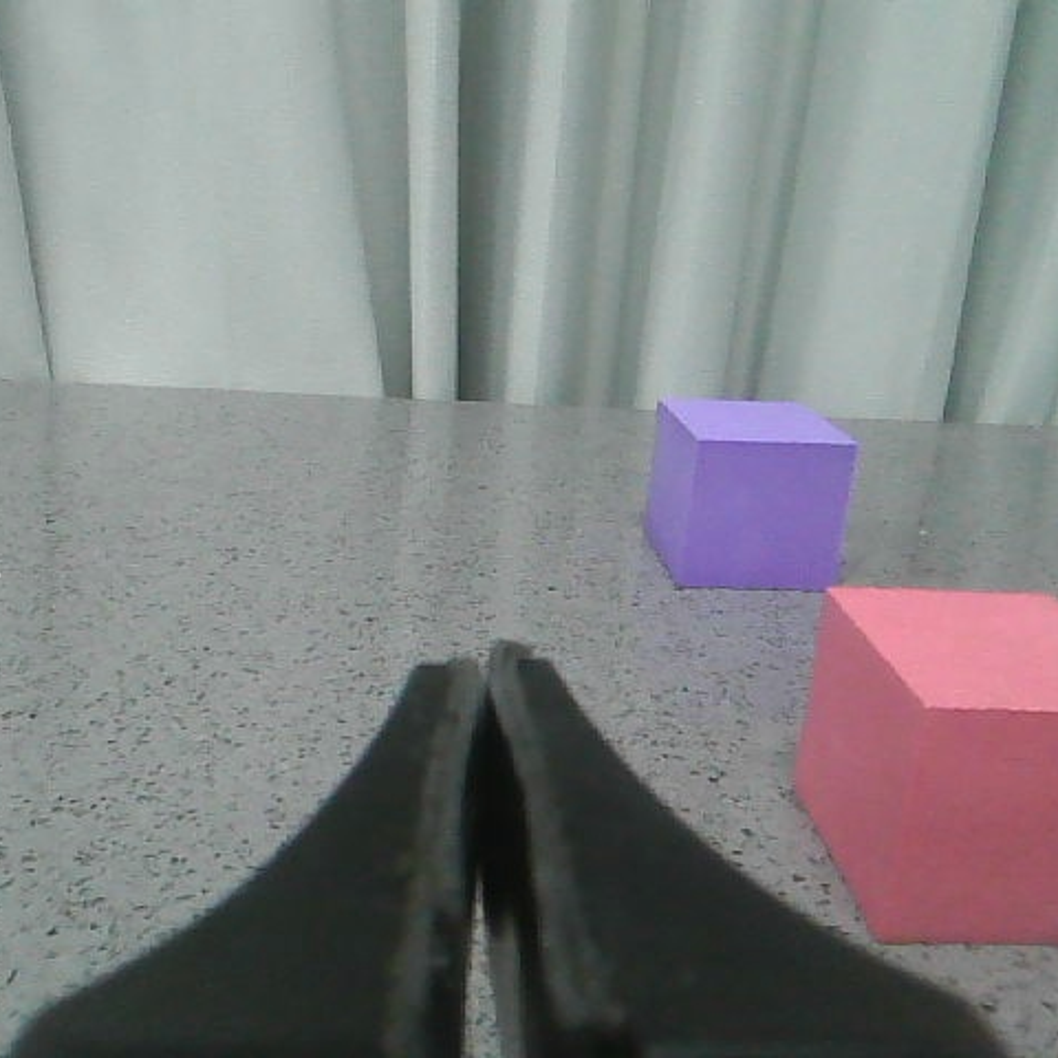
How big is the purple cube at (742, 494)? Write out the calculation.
True size: about 8.0 cm
Endpoints: (650, 490), (848, 499)
Apparent size = sqrt((848 - 650)^2 + (499 - 490)^2) = 198 px
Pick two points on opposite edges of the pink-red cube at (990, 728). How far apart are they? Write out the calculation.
True size: about 8.2 cm
Endpoints: (984, 941), (995, 593)
Apparent size = sqrt((995 - 984)^2 + (941 - 593)^2) = 348 px
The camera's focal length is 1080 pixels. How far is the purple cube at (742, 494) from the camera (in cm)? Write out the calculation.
Distance from the camera = focal length * true size / apparent size = 1080 * 8.0 / 198 = 43.6 cm
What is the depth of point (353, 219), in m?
0.632
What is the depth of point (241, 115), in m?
0.606
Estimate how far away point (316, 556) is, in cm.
42.2
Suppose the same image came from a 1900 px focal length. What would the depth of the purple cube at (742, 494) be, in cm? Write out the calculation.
Distance from the camera = focal length * true size / apparent size = 1900 * 8.0 / 198 = 76.8 cm
